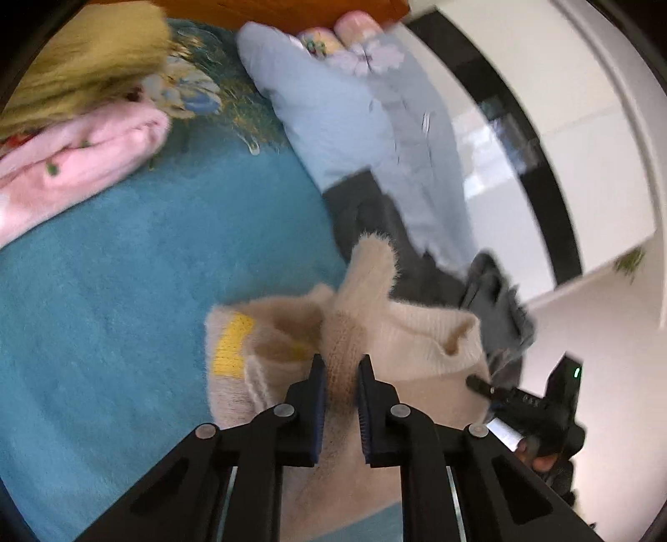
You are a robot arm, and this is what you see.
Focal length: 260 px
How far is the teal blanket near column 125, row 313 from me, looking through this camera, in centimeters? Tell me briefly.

The teal blanket near column 125, row 313 is at a depth of 15.4 cm.

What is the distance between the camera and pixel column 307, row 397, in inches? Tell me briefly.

Along the camera's viewing axis, pixel column 307, row 397 is 3.4 in out.

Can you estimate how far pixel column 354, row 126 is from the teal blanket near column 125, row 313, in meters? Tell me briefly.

From the teal blanket near column 125, row 313 to pixel column 354, row 126 it is 0.412 m.

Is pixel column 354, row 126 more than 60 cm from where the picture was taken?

No.

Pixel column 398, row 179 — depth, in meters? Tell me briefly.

Pixel column 398, row 179 appears at a camera distance of 0.467 m.

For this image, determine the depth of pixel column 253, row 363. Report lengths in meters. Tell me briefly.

Relative to the camera, pixel column 253, row 363 sits at a depth of 0.155 m.

